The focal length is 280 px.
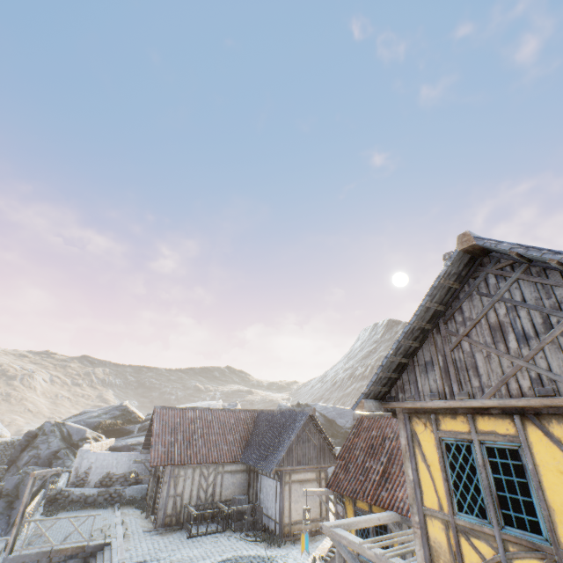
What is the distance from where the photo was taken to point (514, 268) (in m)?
5.18

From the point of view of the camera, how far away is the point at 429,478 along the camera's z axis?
19.3 feet

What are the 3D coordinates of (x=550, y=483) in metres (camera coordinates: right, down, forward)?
(4.12, 3.10, 4.32)

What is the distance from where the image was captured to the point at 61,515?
55.1 ft

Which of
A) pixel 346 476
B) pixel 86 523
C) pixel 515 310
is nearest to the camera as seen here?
pixel 515 310

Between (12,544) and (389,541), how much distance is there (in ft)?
52.3

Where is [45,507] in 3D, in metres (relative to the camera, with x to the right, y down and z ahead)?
(-14.55, 13.90, 17.34)

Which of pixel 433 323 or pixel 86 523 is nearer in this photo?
pixel 433 323

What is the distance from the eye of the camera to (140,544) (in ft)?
43.6

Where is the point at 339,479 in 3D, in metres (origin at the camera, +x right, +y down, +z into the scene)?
(2.46, 8.34, 11.83)

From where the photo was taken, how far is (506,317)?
16.8 feet

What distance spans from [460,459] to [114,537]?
17.3m

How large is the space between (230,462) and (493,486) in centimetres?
1653

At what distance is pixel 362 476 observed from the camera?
11258 mm

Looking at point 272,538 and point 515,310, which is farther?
point 272,538

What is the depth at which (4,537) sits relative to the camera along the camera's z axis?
46.3 feet

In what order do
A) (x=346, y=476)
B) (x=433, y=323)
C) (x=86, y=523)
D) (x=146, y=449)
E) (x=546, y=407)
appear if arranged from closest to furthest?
(x=546, y=407) < (x=433, y=323) < (x=346, y=476) < (x=86, y=523) < (x=146, y=449)

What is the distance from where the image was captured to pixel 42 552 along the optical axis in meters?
12.4

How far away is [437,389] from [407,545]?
13.8ft

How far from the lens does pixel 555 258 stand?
4148mm

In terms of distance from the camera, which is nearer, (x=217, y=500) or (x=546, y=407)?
(x=546, y=407)

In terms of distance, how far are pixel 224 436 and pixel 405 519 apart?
13.4m

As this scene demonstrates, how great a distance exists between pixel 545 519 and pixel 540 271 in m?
3.83
